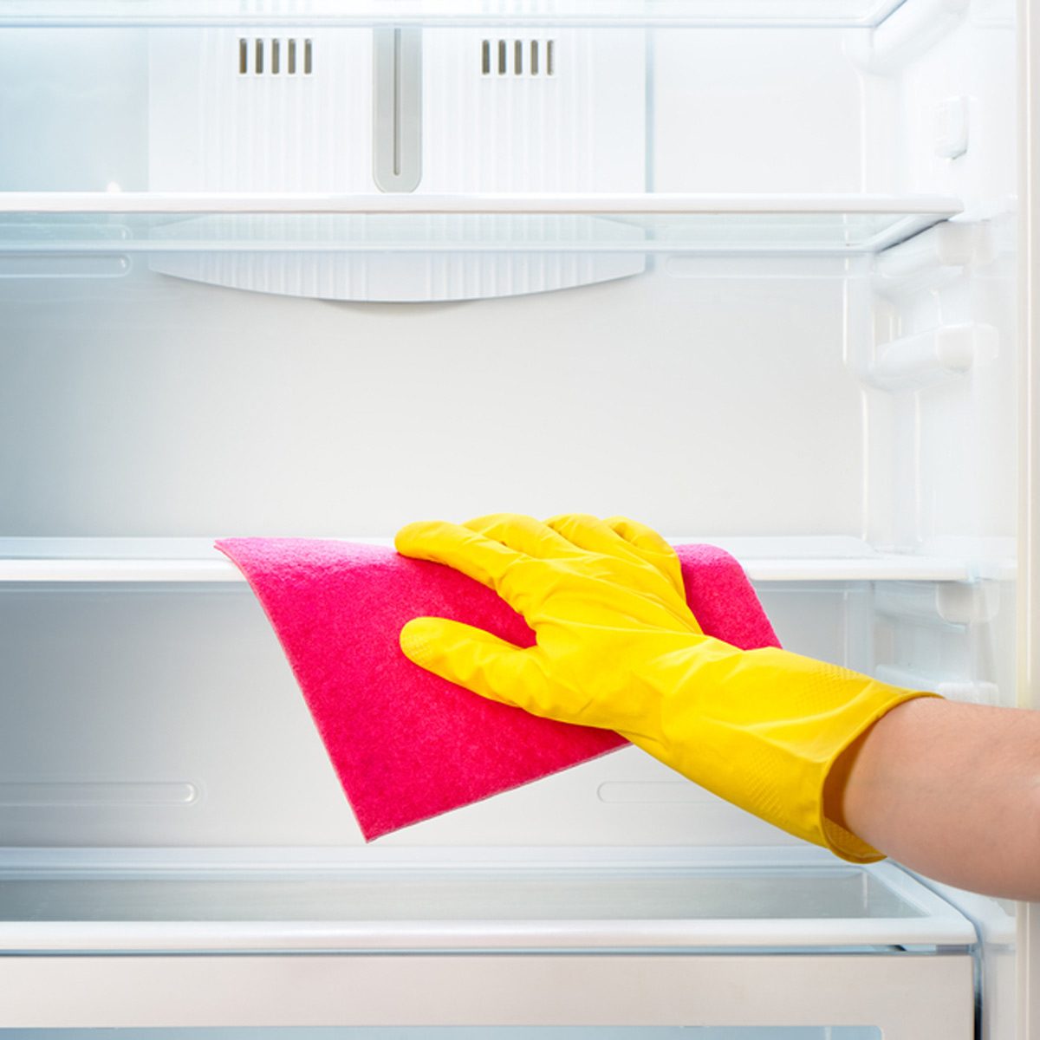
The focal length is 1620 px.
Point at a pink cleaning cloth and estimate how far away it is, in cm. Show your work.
Position in the image: (416, 708)
Endpoints: (291, 662), (774, 641)
Size in pixels = sqrt((774 - 291)**2 + (662 - 641)**2) = 483 px
True size ~ 24.2 cm
Distance = focal length * true size / size in pixels = 1620 * 24.2 / 483 = 81.2 cm
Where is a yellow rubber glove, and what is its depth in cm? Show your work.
Position in the image: (645, 664)
Endpoints: (399, 535), (878, 854)
Size in pixels = sqrt((878 - 399)**2 + (854 - 535)**2) = 576 px
True size ~ 27.6 cm
Distance = focal length * true size / size in pixels = 1620 * 27.6 / 576 = 77.6 cm
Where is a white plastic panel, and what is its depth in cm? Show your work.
Position in the image: (388, 130)
Endpoints: (151, 151), (641, 146)
Size in pixels = sqrt((641 - 151)**2 + (151 - 146)**2) = 490 px
True size ~ 30.4 cm
Distance = focal length * true size / size in pixels = 1620 * 30.4 / 490 = 100.5 cm
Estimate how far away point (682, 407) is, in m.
1.045
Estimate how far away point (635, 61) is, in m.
1.019
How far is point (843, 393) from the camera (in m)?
1.046
